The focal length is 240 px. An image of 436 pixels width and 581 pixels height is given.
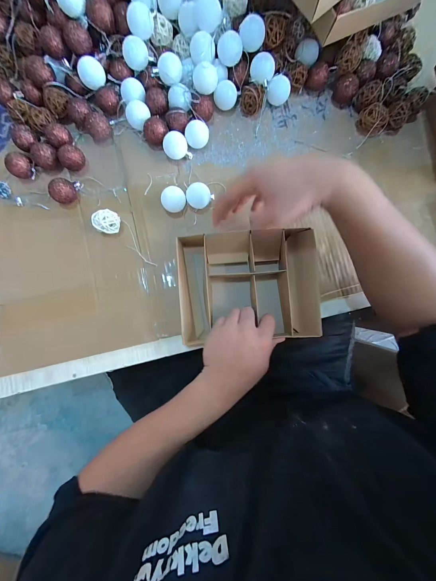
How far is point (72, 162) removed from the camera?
0.377m

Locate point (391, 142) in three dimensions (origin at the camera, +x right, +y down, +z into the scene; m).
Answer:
(0.296, -0.254, 0.407)

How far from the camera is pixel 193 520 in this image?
0.201 m

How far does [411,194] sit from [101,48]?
1.860 ft

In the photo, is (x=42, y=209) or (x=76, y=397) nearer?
(x=42, y=209)

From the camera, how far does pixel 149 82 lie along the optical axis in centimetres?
38.6

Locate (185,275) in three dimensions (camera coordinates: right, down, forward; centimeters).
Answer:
(-5.2, -2.4, 37.7)

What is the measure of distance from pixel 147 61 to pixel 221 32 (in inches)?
4.78

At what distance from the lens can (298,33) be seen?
15.37 inches

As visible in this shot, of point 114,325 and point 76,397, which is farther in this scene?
point 76,397

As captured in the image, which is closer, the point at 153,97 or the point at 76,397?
the point at 153,97

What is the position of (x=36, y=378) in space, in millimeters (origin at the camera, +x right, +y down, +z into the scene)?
(-295, 143, 386)

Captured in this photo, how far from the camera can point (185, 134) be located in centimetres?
39.0

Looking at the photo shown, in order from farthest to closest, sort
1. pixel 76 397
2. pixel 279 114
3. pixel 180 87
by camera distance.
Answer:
pixel 76 397
pixel 279 114
pixel 180 87

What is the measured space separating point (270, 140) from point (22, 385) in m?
0.581

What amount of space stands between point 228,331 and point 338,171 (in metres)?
0.223

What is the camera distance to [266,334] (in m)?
0.329

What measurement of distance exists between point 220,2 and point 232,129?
0.523 feet

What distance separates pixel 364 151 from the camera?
42.6 cm

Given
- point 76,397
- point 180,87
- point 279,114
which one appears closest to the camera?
point 180,87

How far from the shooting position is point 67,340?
1.271 feet

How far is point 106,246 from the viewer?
0.397 m

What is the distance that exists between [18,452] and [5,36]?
4.726 feet
